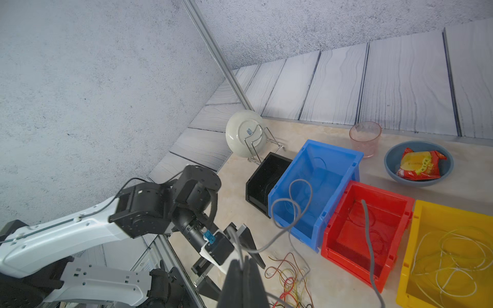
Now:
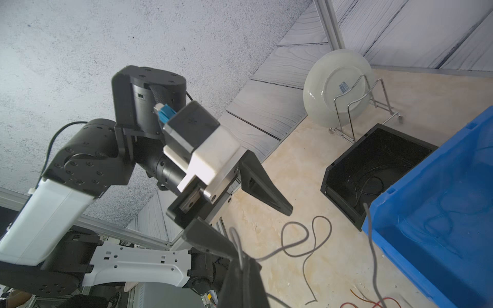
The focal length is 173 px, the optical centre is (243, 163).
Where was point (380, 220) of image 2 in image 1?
[277, 207]
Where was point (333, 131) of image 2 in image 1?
[250, 160]
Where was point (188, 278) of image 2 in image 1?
[146, 298]
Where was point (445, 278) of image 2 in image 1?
[310, 230]
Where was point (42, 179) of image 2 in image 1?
moved
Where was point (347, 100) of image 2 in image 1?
[252, 139]
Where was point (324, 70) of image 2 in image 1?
[236, 121]
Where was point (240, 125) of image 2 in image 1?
[181, 162]
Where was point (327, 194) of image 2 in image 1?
[250, 201]
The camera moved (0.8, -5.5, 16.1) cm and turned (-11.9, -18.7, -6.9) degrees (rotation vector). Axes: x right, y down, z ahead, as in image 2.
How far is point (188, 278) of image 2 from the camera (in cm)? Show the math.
In image 1: (146, 298)
Lens distortion: small, but non-square pixels can throw off triangulation
Depth ≈ 39.5 cm
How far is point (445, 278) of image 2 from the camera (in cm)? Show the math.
In image 1: (310, 230)
Lens distortion: small, but non-square pixels can throw off triangulation
Depth ≈ 26.1 cm
